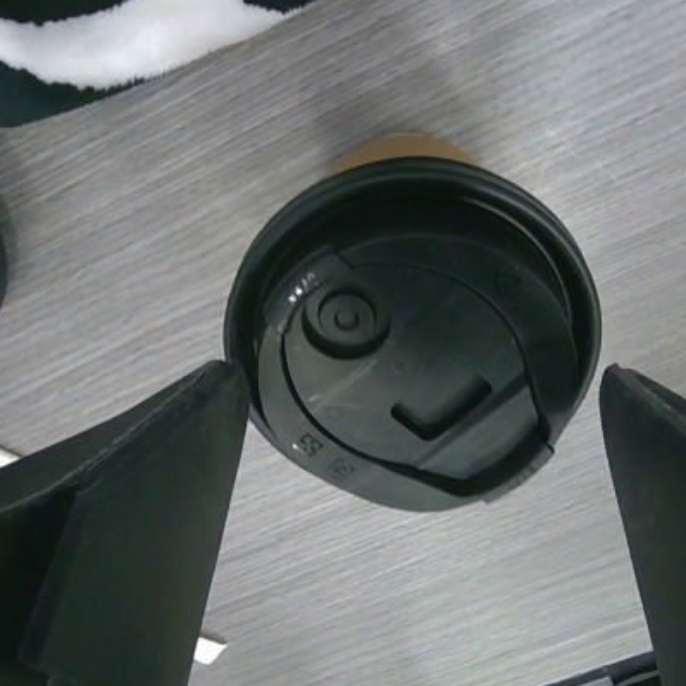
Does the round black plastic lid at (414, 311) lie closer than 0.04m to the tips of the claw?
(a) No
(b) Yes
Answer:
(b)
